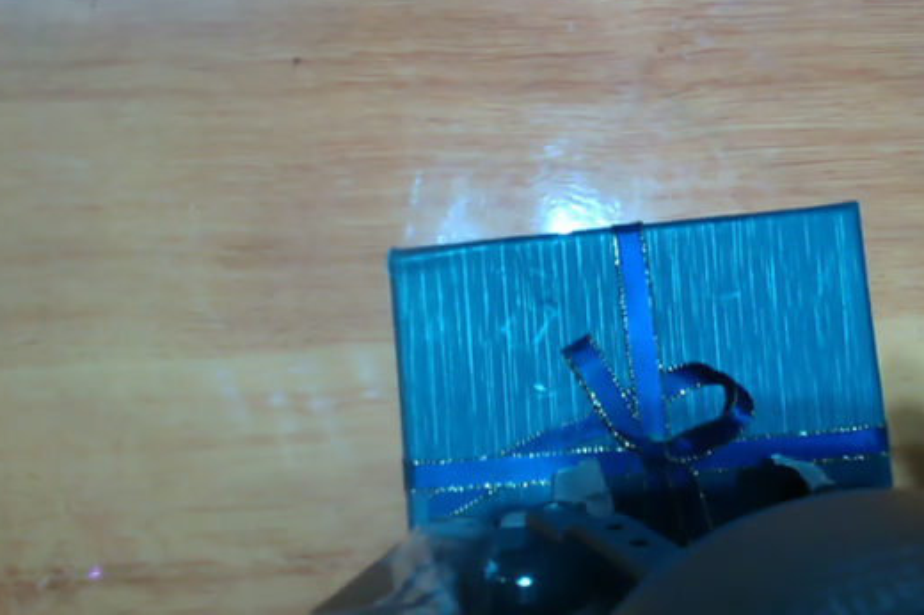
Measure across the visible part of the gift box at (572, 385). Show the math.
Actual size ≈ 14.7 cm
Endpoints: (403, 402), (875, 356)
Size in the image = √((875 − 403)² + (402 − 356)²) = 474 px
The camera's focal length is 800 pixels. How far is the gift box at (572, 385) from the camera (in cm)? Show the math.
Distance = focal length × actual size / size in the image = 800 × 14.7 / 474 = 24.8 cm
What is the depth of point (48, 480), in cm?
33.6
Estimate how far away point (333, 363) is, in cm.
33.4
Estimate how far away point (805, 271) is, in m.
0.249
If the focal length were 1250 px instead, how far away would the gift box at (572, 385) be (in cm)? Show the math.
Distance = focal length × actual size / size in the image = 1250 × 14.7 / 474 = 38.8 cm
